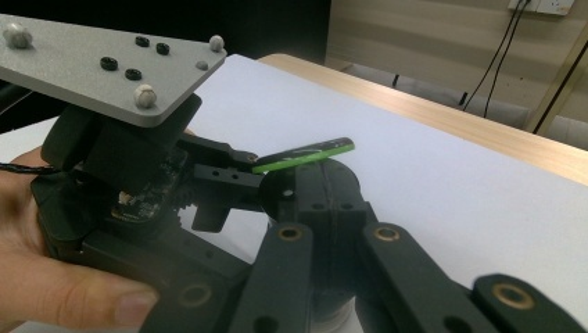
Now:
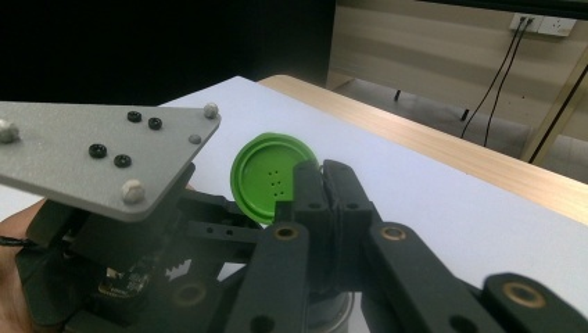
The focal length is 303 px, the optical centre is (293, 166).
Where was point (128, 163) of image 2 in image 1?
[139, 76]
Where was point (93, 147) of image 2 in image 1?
[104, 59]
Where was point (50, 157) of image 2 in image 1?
[68, 65]
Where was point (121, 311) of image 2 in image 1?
[136, 236]
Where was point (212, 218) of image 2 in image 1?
[218, 166]
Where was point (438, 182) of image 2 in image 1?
[437, 152]
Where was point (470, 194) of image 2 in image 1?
[469, 163]
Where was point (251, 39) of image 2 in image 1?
[248, 23]
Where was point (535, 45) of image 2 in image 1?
[534, 25]
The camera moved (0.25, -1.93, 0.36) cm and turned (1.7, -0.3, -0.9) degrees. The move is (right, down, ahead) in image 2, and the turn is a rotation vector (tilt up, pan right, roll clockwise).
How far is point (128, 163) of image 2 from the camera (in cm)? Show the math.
Match in image 1: (139, 76)
Lens distortion: small
Corrected for the turn = (139, 76) rotated by (-1.7, 0.3, 0.9) degrees = (144, 84)
Disparity in y = 84 − 163 = -79 px
Pixels from centre = 84 − 166 = -82 px
Depth = (focal length × move down − pixels from centre × move ahead) / disparity = (303 × (-1.93) − (-82) × 0.36) / (-79) = (-584.79 − (-29.52)) / (-79) = -555.27 / (-79) = 7.0 cm
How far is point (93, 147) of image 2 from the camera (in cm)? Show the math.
Match in image 1: (104, 59)
Lens distortion: small
Corrected for the turn = (104, 59) rotated by (-1.7, 0.3, 0.9) degrees = (110, 66)
Disparity in y = 66 − 147 = -81 px
Pixels from centre = 66 − 166 = -100 px
Depth = (focal length × move down − pixels from centre × move ahead) / disparity = (303 × (-1.93) − (-100) × 0.36) / (-81) = (-584.79 − (-36)) / (-81) = -548.79 / (-81) = 6.8 cm
